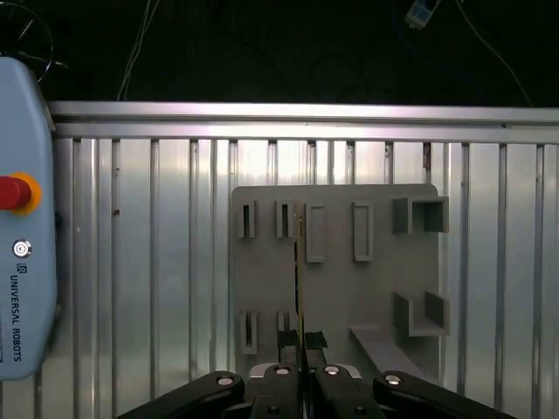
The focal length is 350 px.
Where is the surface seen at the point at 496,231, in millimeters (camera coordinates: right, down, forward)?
(227, 19, 357)

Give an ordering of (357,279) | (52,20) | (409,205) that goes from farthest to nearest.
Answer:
(52,20) → (357,279) → (409,205)

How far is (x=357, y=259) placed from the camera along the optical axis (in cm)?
33.6

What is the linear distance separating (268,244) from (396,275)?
133mm

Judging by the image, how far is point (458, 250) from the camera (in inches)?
14.04

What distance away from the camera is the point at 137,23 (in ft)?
3.88

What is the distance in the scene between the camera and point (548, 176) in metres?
0.36

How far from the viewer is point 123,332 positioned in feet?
1.16

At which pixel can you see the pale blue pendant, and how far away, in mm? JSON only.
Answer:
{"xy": [22, 174], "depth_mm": 306}

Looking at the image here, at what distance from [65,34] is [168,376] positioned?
4.223ft

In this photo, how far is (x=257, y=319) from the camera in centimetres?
34.0

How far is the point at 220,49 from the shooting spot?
1185 millimetres

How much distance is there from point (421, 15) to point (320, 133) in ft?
3.71

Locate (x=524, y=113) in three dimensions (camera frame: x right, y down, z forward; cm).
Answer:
(25.4, -10.4, 35.4)

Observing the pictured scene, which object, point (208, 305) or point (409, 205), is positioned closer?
point (409, 205)

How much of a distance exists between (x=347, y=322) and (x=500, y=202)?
203 mm

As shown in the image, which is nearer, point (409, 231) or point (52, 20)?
point (409, 231)

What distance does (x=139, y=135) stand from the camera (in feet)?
1.15
